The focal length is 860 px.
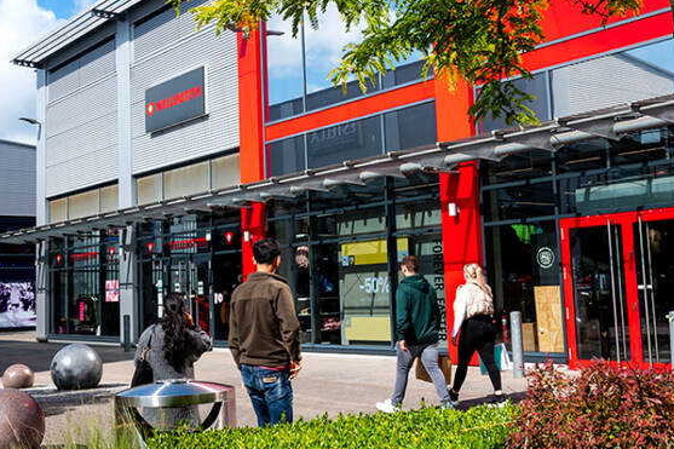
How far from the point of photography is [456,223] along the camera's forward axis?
17061 mm

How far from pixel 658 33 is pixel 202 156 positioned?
1379cm

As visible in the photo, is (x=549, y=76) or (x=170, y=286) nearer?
(x=549, y=76)

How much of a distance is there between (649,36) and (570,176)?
8.60 feet

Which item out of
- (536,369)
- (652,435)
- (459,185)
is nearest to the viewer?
(652,435)

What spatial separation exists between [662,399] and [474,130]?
12.9 metres

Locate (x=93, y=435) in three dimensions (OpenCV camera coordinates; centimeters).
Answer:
(-132, 114, 463)

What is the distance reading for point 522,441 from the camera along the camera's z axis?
4.64 m

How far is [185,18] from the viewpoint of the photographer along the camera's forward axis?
25.7m

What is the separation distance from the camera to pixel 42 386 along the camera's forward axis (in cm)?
1567

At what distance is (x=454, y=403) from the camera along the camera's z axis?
416 inches

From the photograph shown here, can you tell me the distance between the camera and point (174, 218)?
25.2 m

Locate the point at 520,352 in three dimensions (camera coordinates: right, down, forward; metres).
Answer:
(2.98, 2.08, 14.63)

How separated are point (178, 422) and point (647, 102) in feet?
32.3

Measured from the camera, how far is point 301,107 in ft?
70.0

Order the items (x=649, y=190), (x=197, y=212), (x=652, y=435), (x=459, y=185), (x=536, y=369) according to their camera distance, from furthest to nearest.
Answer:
(x=197, y=212), (x=459, y=185), (x=649, y=190), (x=536, y=369), (x=652, y=435)

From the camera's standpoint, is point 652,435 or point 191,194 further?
point 191,194

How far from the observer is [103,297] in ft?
94.6

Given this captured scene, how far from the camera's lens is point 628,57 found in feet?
48.4

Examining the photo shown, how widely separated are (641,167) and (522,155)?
7.59ft

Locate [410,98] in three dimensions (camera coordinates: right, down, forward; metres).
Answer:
(1.56, -2.70, 18.53)

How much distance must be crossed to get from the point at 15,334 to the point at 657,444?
41.5 meters

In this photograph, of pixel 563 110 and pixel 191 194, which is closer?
pixel 563 110
